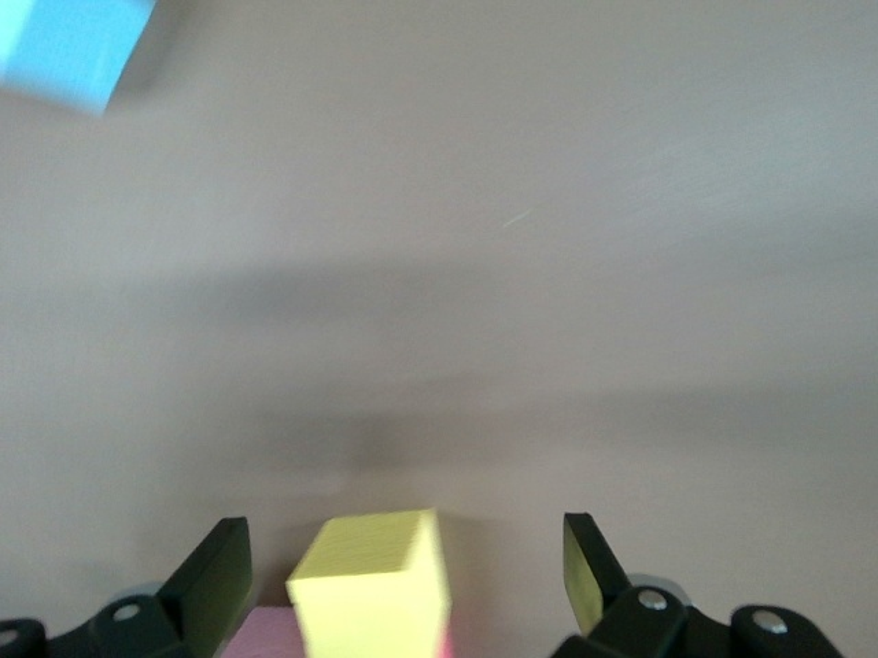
The yellow block seen at (366, 590) sits 10 cm from the gripper's fingertips.
